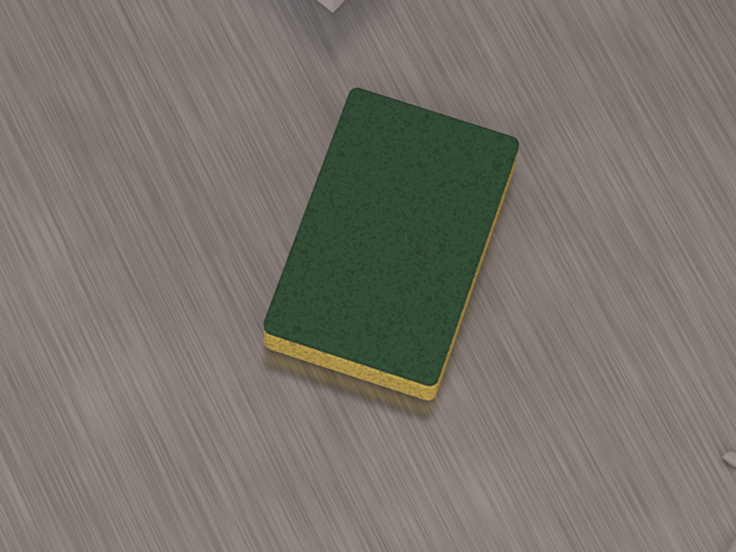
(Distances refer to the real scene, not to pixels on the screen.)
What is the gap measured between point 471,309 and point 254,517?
12.7 centimetres

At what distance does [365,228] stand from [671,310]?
133 millimetres

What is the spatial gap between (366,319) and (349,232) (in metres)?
0.039

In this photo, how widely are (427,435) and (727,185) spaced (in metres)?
0.170

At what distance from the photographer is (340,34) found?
1.280m

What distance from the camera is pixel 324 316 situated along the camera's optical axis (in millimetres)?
1207

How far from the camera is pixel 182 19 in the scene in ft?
4.200

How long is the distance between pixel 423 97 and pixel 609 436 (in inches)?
6.66

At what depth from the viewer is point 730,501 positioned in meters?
1.209

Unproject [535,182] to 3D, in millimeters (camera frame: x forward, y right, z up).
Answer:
(1257, 71, 39)

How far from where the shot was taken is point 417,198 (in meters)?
1.227

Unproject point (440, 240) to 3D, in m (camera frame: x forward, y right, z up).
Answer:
(1.220, 0.030, 0.015)

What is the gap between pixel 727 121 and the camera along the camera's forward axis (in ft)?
4.166

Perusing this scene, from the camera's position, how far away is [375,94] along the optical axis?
124.3cm

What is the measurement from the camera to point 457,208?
48.24 inches

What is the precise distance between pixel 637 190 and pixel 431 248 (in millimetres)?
99

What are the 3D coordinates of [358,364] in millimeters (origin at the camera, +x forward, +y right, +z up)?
(1207, -4, -36)

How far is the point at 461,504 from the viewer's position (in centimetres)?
120.5
